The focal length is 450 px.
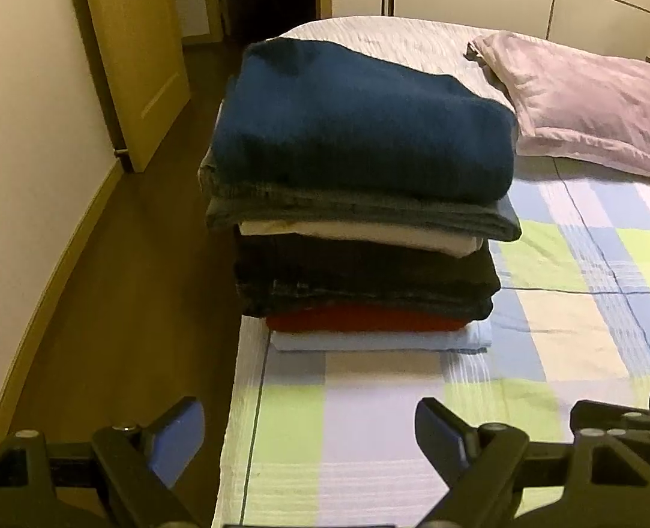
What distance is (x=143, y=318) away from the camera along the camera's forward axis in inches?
51.80

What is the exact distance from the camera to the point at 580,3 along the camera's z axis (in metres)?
1.777

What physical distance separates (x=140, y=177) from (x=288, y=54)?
1.567 metres

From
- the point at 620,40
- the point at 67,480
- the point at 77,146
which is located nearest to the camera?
the point at 67,480

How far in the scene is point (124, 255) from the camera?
4.920ft

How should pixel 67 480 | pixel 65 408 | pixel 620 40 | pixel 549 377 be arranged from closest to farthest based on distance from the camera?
pixel 67 480
pixel 549 377
pixel 65 408
pixel 620 40

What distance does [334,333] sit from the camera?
1.713 feet

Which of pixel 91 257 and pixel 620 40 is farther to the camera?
pixel 620 40

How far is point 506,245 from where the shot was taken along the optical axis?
694mm

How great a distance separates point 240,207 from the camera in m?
0.416

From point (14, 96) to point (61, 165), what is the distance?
0.350 m

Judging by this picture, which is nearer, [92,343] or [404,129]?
[404,129]

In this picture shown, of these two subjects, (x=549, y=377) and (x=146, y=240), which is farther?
(x=146, y=240)

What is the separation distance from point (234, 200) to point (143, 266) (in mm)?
1176

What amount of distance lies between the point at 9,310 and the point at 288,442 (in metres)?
1.118

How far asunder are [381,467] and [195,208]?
1.411m

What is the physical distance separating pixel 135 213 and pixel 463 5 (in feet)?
5.811

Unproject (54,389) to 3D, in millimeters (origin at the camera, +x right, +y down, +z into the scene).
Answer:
(-818, 365, 1143)

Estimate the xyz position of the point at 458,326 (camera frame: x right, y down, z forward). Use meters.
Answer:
(0.159, 0.072, 0.514)

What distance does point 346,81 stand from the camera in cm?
41.8

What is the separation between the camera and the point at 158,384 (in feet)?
3.816

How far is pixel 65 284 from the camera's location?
55.25 inches

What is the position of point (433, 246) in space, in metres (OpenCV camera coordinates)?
(0.107, -0.018, 0.436)
